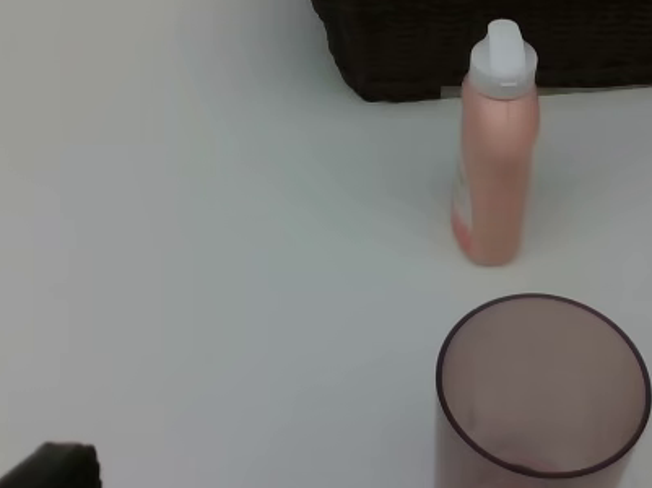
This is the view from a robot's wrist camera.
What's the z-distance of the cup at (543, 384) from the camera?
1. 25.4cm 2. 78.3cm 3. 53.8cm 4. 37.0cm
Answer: 4
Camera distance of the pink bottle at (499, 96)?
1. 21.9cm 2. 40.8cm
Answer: 2
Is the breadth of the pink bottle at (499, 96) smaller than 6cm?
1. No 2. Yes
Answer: 2
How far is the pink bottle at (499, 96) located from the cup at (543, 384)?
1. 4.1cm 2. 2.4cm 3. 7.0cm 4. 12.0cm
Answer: 4
